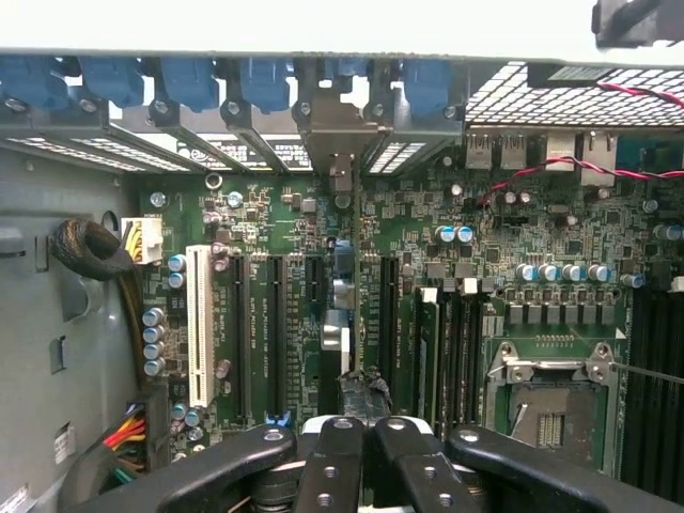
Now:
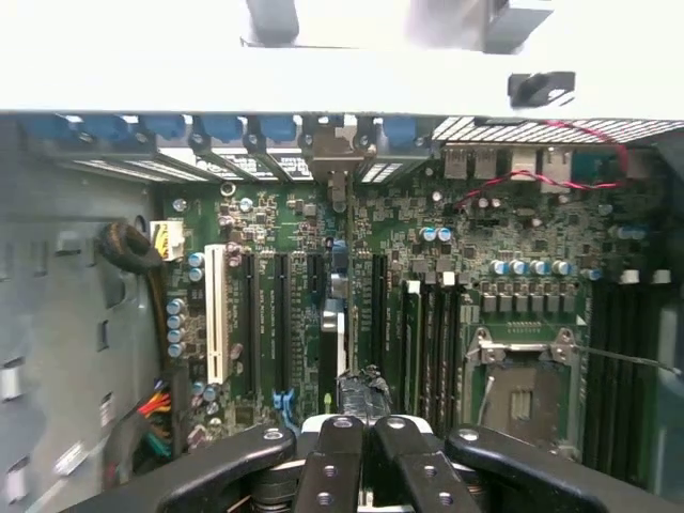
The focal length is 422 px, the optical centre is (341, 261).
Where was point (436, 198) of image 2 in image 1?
[456, 192]
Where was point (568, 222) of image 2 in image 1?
[606, 221]
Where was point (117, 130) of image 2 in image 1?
[52, 95]
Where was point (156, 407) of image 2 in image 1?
[127, 436]
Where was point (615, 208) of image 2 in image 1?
[660, 205]
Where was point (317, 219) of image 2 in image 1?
[318, 216]
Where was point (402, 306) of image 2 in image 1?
[415, 317]
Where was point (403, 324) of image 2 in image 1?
[416, 338]
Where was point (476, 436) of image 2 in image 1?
on the gripper
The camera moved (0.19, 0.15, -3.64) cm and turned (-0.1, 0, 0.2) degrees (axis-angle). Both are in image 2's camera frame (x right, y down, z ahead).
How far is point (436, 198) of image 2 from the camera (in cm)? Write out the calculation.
In image 1: (456, 192)
Lens distortion: small
Without the rotation = (456, 192) rotated by (0.1, 0, -0.2) degrees = (456, 191)
Shift in x = 456 - 436 = 20 px
Pixels from centre = 456 - 341 = 115 px
Depth = (focal length * move right - pixels from centre * move ahead) / shift = (422 * 0.19 - 115 * (-3.64)) / 20 = (80.18 - (-418.6)) / 20 = 498.78 / 20 = 24.9 cm
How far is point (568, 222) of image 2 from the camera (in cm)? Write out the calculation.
In image 1: (606, 221)
Lens distortion: small
Without the rotation = (606, 221) rotated by (0.1, 0, -0.2) degrees = (606, 219)
Shift in x = 606 - 568 = 38 px
Pixels from centre = 606 - 341 = 265 px
Depth = (focal length * move right - pixels from centre * move ahead) / shift = (422 * 0.19 - 265 * (-3.64)) / 38 = (80.18 - (-964.6)) / 38 = 1044.78 / 38 = 27.5 cm
